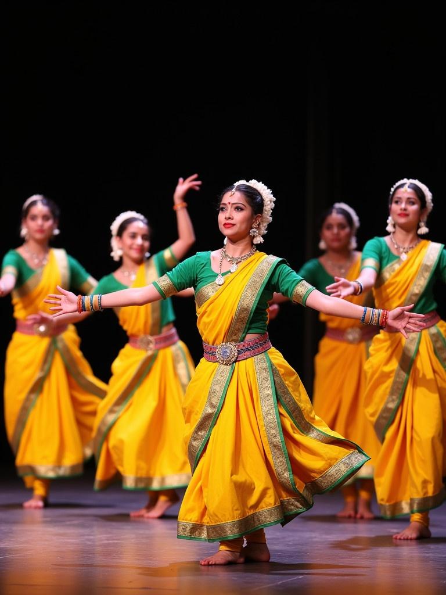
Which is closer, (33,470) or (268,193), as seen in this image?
(268,193)

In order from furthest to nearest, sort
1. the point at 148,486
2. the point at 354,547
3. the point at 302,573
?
the point at 148,486 → the point at 354,547 → the point at 302,573

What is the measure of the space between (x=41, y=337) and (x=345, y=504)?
6.18ft

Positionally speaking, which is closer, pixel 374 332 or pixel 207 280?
pixel 207 280

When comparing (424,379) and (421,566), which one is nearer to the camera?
(421,566)

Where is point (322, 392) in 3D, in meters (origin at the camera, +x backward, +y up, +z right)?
(-10.09, -0.49, 0.51)

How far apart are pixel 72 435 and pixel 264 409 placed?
3.73 m

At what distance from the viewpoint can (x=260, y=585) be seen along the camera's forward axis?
579cm

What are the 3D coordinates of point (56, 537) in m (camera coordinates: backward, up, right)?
(-7.80, -0.95, -0.66)

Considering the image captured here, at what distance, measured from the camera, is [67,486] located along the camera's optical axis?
11.9 meters

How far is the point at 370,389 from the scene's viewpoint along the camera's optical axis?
337 inches

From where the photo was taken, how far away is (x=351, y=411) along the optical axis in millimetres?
9867

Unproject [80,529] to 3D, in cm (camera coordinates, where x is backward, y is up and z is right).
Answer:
(-834, -98, -61)

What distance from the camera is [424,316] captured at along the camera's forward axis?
27.6 feet

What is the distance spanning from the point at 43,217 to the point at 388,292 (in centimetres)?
261

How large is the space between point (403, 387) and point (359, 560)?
163cm

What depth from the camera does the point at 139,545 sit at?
7.45m

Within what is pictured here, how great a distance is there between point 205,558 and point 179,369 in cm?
298

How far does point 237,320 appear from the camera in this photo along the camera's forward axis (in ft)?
22.2

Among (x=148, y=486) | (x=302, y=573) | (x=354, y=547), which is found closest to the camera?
(x=302, y=573)

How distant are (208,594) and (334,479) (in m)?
1.26

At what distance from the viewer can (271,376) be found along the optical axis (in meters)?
6.75

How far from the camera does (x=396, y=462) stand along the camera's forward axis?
827cm
